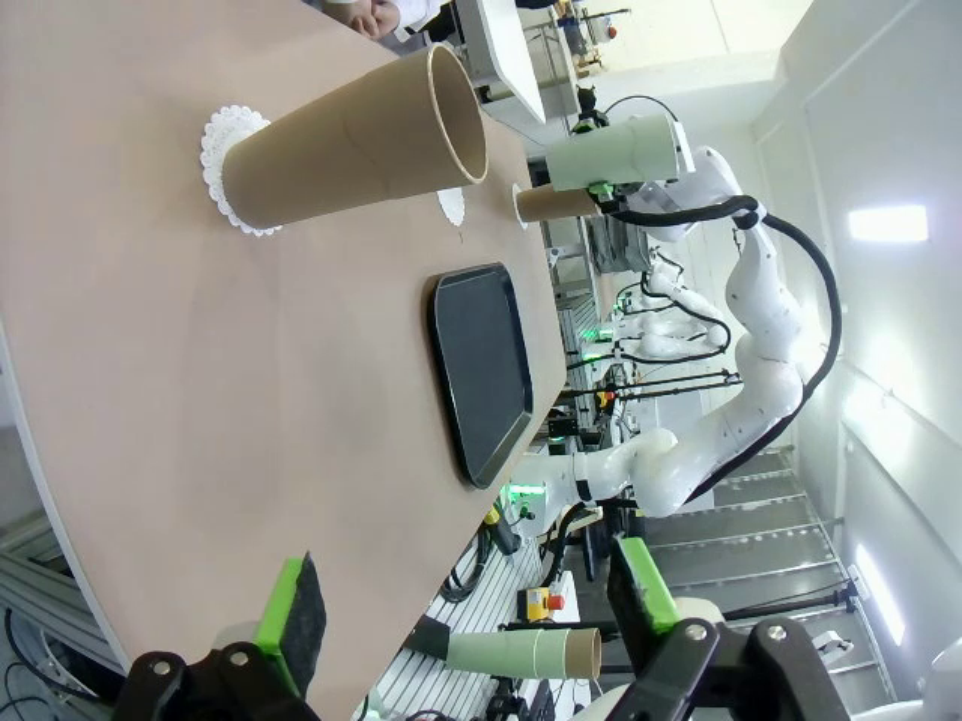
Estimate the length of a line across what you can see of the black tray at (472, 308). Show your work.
Actual size ≈ 26.2 cm
Opposite edges: (463, 271), (502, 464)
Apparent size = √((502 − 463)² + (464 − 271)²) = 197 px
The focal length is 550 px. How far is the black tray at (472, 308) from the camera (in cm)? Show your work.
Depth = focal length × actual size ÷ apparent size = 550 × 26.2 ÷ 197 = 73.1 cm
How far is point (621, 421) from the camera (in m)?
2.90
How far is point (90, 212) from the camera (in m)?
0.22
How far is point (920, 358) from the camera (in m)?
2.41
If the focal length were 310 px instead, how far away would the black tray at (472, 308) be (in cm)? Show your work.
Depth = focal length × actual size ÷ apparent size = 310 × 26.2 ÷ 197 = 41.2 cm
